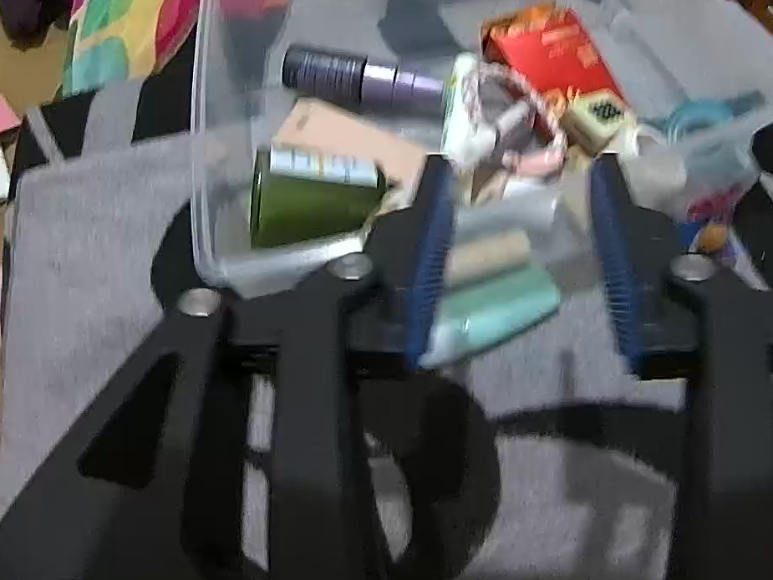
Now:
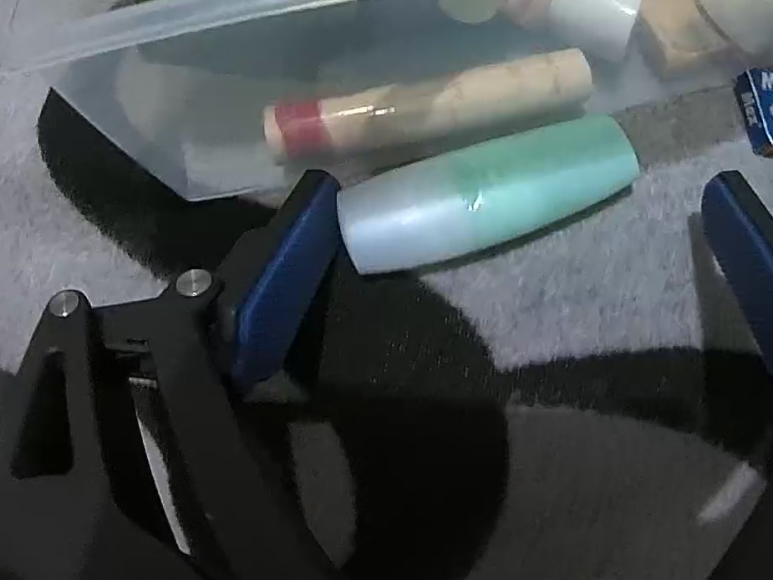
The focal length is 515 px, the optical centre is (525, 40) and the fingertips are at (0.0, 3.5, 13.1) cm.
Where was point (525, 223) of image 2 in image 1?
[497, 335]
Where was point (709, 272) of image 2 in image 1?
[615, 355]
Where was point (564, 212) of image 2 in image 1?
[520, 327]
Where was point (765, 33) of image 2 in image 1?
[648, 202]
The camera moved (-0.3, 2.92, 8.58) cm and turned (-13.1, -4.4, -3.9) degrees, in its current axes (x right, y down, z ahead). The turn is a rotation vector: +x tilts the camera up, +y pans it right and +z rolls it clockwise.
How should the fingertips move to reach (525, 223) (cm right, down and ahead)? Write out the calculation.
In image 1: (497, 335)
Lens distortion: too large to triangulate
Estimated depth ≈ 11.2 cm
Right of the camera ≈ 0.0 cm
Down from the camera ≈ 4.2 cm
From the fingertips = (right, down, depth) - fingertips = (0.0, 4.2, 11.2) - (0.0, 3.5, 13.1) = (0.0, 0.7, -1.9) cm
If I closed now, would that point be between the fingertips? yes
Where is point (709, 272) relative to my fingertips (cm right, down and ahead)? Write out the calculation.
In image 1: (615, 355)
Lens distortion: too large to triangulate
Estimated depth ≈ 11.7 cm
Right of the camera ≈ 4.7 cm
Down from the camera ≈ 6.0 cm
From the fingertips = (right, down, depth) - fingertips = (4.7, 6.0, 11.7) - (0.0, 3.5, 13.1) = (4.7, 2.5, -1.4) cm
If I closed now, would that point be between the fingertips? no
